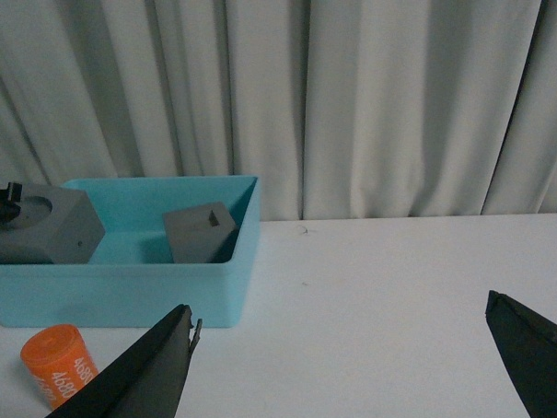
forward end effector travel left to the orange cylinder at (60,364): 0.14 meters
the blue box at (80,299) forward offset from the fingertips along the gripper's axis: 0.25 meters
Aim at the orange cylinder at (60,364) image vertical direction: Down
